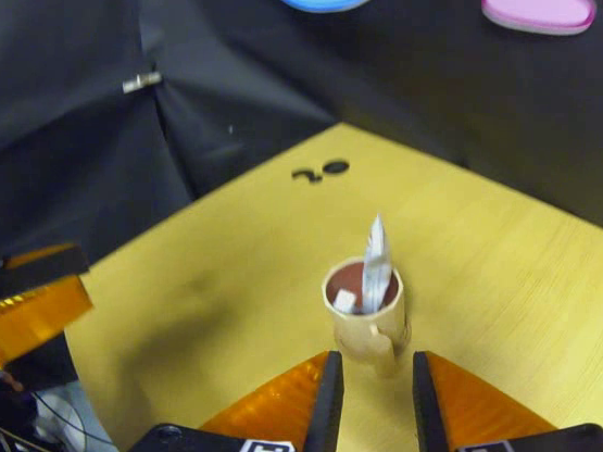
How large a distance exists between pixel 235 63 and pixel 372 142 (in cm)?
42.2

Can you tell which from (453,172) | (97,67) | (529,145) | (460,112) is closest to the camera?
(529,145)

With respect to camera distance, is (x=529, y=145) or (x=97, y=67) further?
(x=97, y=67)

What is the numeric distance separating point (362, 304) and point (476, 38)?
0.359m

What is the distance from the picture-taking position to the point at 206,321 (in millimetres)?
457

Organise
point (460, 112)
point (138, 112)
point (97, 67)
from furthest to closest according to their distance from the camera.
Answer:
1. point (138, 112)
2. point (97, 67)
3. point (460, 112)

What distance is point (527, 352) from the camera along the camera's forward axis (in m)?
0.301

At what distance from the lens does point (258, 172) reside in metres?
0.739

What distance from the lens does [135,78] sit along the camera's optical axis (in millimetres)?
863

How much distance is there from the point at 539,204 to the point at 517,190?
48mm

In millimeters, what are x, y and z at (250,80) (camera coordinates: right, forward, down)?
(-145, 811, -407)

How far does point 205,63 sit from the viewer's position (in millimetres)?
820

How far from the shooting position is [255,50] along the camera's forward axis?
714mm

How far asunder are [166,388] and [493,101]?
60.4cm

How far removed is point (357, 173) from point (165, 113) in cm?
67.2

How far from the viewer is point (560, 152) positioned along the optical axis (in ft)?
1.147

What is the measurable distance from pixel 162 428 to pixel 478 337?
35.8cm

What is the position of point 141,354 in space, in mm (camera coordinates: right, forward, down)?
(-241, 438, 210)

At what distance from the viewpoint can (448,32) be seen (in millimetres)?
333

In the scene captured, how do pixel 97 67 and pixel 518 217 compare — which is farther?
pixel 97 67

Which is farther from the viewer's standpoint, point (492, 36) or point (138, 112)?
point (138, 112)

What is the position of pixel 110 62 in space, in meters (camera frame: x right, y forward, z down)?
(-0.591, 0.796, -0.502)

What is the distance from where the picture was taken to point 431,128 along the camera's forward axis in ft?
1.780
